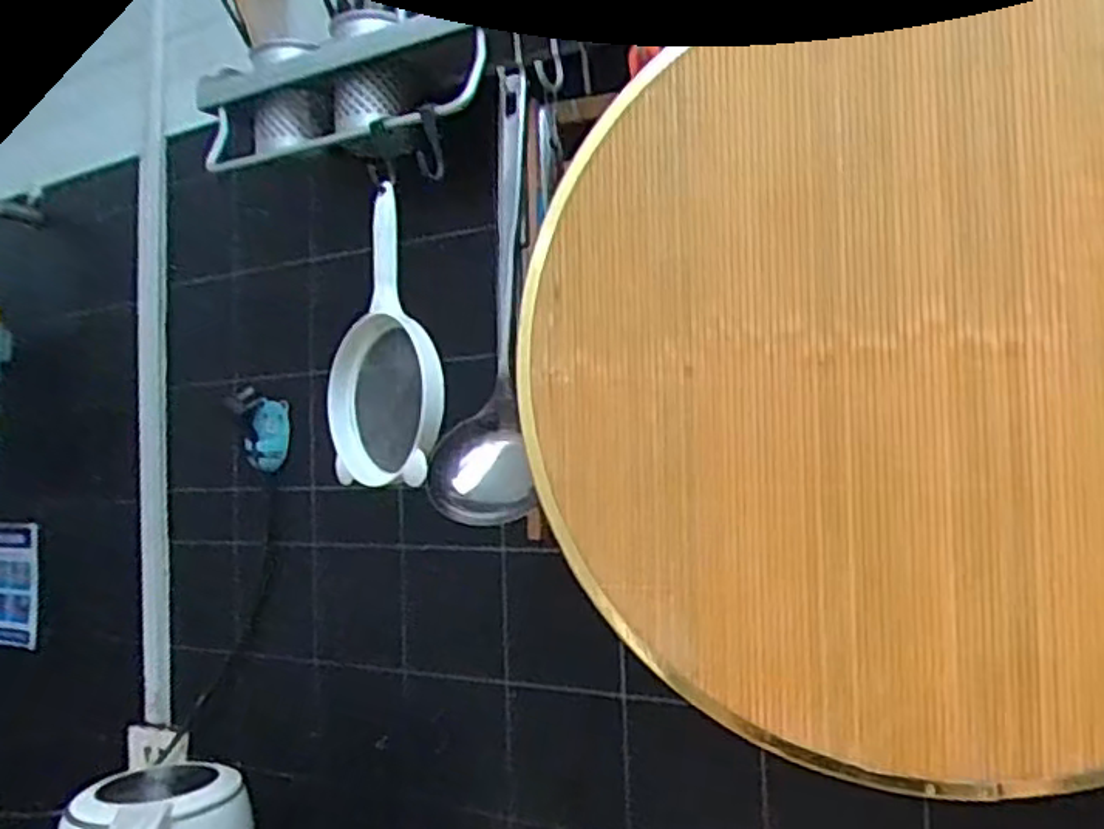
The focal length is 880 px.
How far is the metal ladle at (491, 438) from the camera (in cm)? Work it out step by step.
Opposite edges: (502, 72), (511, 524)
Physical size ≈ 29.8 cm
Size in the image = √((511 − 502)² + (524 − 72)²) = 452 px
Depth = focal length × physical size ÷ size in the image = 880 × 29.8 ÷ 452 = 58.0 cm
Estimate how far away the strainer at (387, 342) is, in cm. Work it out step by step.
Opposite edges: (385, 179), (385, 485)
Physical size ≈ 22.4 cm
Size in the image = 485 − 179 = 306 px
Depth = focal length × physical size ÷ size in the image = 880 × 22.4 ÷ 306 = 64.4 cm
